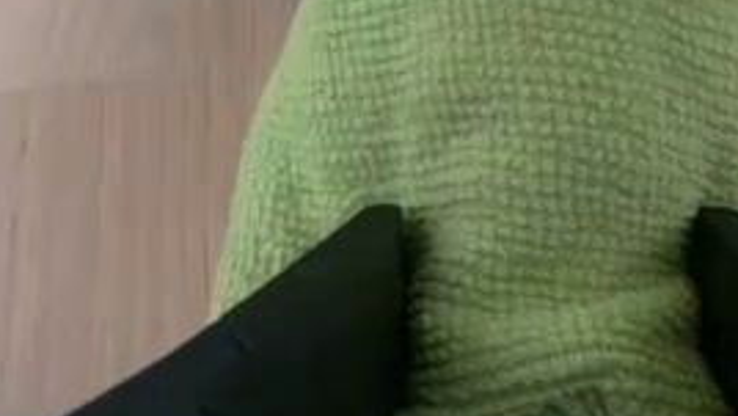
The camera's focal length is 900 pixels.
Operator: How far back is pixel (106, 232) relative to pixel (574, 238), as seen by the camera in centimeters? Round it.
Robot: 5 cm
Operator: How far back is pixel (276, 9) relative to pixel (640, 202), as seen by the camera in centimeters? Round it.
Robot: 5 cm
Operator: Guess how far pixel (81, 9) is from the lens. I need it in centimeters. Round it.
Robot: 16 cm
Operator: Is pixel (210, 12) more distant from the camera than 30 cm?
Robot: nope
